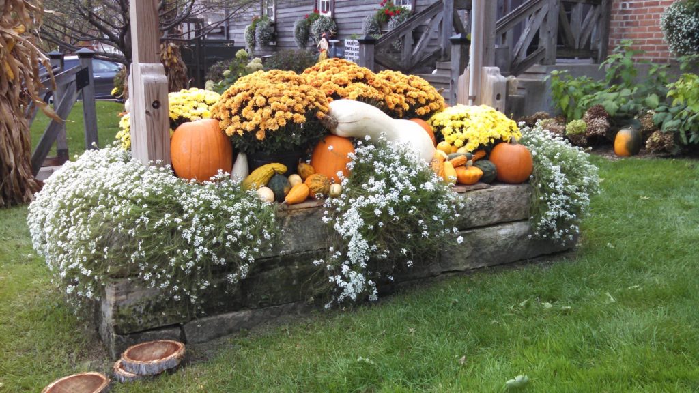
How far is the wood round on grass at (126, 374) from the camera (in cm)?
269.7
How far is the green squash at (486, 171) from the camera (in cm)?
389.8
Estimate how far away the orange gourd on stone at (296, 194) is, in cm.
326.8
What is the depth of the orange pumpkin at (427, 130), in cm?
418.8
